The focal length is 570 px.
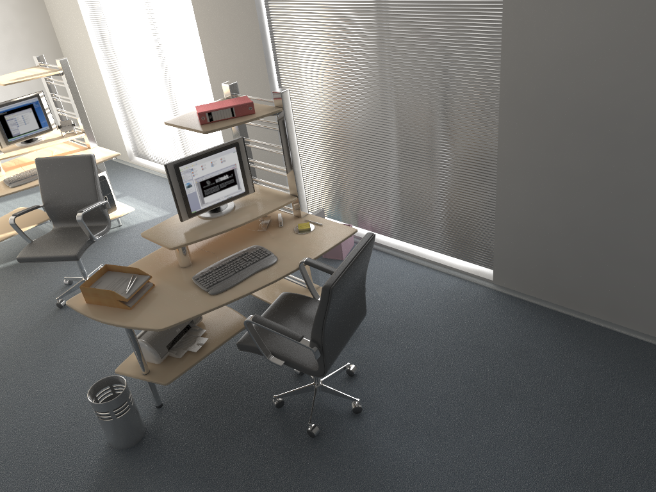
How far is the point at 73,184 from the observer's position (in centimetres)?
439

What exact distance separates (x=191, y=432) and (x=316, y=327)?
1152mm

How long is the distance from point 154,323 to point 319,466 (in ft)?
3.71

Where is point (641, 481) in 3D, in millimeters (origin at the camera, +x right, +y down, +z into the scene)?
(1465, 1100, 2654)

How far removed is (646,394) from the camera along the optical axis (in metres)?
3.08

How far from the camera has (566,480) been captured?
270 cm

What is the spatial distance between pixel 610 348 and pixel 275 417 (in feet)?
6.65

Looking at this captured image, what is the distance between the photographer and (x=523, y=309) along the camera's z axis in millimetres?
3791

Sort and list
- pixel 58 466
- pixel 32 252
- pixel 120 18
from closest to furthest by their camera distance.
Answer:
pixel 58 466
pixel 32 252
pixel 120 18

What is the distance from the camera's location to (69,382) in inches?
147

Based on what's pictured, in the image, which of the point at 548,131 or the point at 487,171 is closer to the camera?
the point at 548,131

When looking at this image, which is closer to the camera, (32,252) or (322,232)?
(322,232)

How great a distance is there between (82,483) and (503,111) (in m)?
3.14

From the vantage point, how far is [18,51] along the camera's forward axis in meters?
6.42

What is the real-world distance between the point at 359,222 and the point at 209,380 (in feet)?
6.18

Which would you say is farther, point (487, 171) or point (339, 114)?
point (339, 114)

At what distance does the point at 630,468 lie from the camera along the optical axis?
2.72 m

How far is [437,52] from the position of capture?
140 inches

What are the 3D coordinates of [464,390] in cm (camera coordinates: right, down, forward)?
(78, 83, 326)

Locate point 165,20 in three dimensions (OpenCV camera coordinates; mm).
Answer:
(-1499, -2085, 5245)

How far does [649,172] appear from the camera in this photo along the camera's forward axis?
9.74 feet

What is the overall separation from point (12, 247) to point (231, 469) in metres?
3.73

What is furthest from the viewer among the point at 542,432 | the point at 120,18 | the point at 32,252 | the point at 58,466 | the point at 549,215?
the point at 120,18
